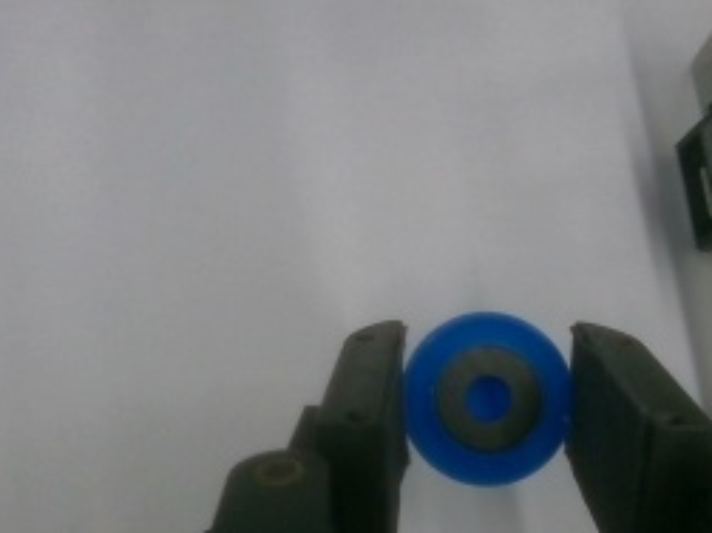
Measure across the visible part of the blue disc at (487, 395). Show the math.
Actual size ≈ 2.5 cm
Opposite edges: (487, 313), (487, 483)
Apparent size = 483 − 313 = 170 px
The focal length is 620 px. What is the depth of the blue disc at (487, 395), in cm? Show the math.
Depth = focal length × actual size ÷ apparent size = 620 × 2.5 ÷ 170 = 9.1 cm
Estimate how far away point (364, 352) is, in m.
0.088
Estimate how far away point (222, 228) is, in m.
0.149
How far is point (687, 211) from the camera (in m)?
0.151
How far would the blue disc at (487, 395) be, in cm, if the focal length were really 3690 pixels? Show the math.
Depth = focal length × actual size ÷ apparent size = 3690 × 2.5 ÷ 170 = 54.3 cm
